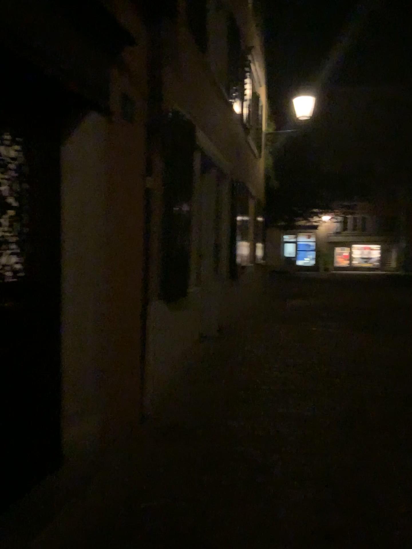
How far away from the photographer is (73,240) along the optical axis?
101 inches

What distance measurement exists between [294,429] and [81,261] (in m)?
1.91

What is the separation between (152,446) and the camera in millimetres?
2945

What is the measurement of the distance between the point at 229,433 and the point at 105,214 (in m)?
1.72

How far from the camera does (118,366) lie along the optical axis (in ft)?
9.15

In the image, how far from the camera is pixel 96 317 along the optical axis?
263cm

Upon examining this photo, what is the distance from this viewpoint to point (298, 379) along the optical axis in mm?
4383

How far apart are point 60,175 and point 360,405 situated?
115 inches

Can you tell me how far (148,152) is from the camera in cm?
318

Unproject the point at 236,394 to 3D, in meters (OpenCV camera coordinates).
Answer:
(0.27, 1.09, 3.95)

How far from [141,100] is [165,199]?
735mm

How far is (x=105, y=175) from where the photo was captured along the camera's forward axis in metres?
2.62

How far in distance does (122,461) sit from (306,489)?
3.51 feet

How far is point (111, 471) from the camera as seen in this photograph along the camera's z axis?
8.47 feet

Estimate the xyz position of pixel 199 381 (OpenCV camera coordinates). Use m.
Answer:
(-0.05, 1.05, 4.25)

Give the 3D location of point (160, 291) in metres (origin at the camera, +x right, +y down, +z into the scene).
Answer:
(-0.34, 0.18, 3.50)

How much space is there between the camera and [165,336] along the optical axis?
3.72m
